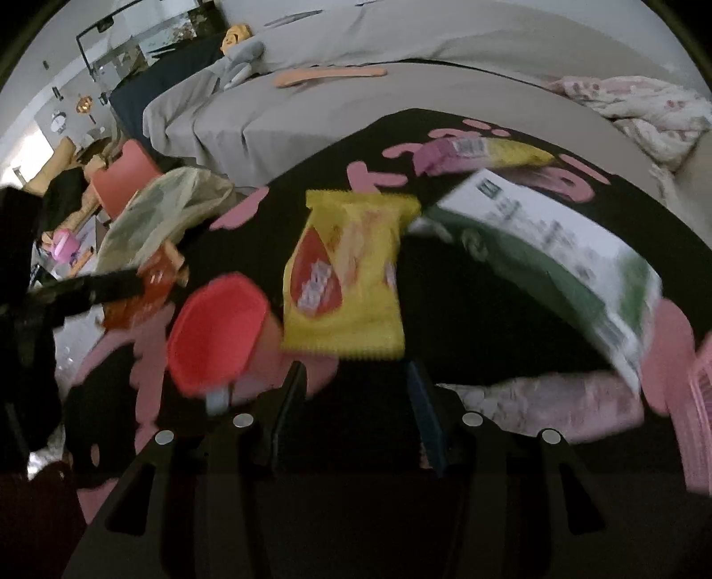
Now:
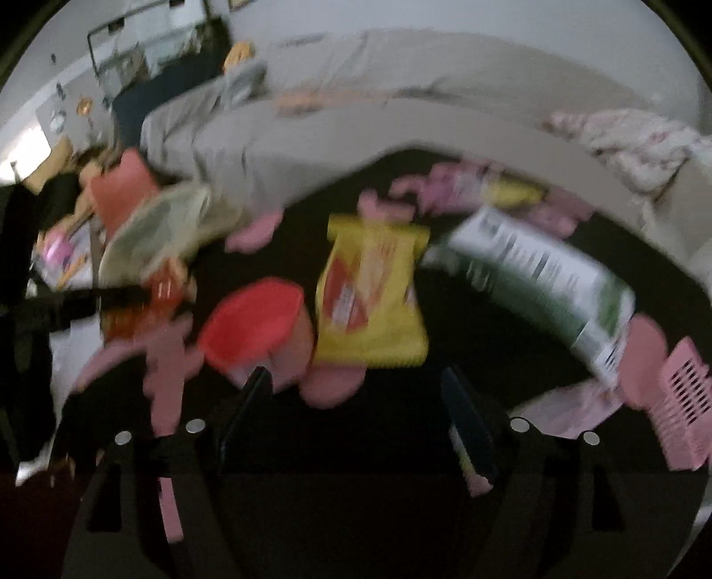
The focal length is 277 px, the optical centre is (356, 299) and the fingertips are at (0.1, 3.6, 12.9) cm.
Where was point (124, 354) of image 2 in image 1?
[117, 348]
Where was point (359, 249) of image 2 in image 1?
[338, 224]
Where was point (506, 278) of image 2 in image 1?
[508, 248]
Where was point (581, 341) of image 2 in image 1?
[599, 325]
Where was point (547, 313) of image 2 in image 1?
[558, 289]
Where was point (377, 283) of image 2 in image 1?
[355, 261]
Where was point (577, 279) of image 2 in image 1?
[594, 253]
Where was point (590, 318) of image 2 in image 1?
[610, 298]
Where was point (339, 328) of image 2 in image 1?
[308, 313]
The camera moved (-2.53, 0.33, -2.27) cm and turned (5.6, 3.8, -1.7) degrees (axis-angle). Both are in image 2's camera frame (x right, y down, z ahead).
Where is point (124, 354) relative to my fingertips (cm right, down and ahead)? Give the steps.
Same point in image 1: (117, 348)
Lens distortion: too large to triangulate
Estimated depth ≈ 19.3 cm
Right of the camera ≈ -22.5 cm
Down from the camera ≈ 5.4 cm
From the fingertips = (right, down, depth) − fingertips = (-22.5, 5.4, 19.3) − (0.1, 3.6, 12.9) = (-22.6, 1.8, 6.4) cm
Would closing now pinch that exact spot? no
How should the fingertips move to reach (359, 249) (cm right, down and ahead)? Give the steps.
Same point in image 1: (338, 224)
Lens distortion: small
Corrected for the turn = (338, 224) rotated by (-5.6, -3.8, 1.7) degrees = (322, 251)
Shift in x = 322 − 359 = -37 px
Pixels from centre = 322 − 356 = -34 px
Depth = (focal length × move right − pixels from centre × move ahead) ÷ shift = (277 × (-2.53) − (-34) × (-2.27)) ÷ (-37) = (-700.81 − 77.18) ÷ (-37) = -777.99 ÷ (-37) = 21.0 cm
Right of the camera = (x − centre x) × depth ÷ focal length = (359 − 356) × 21.0 ÷ 277 = 0.2 cm
Down from the camera = (y − centre y) × depth ÷ focal length = (249 − 299) × 21.0 ÷ 277 = -3.8 cm
From the fingertips = (right, down, depth) − fingertips = (0.2, -3.8, 21.0) − (0.1, 3.6, 12.9) = (0.1, -7.4, 8.1) cm
Would closing now pinch that exact spot? no
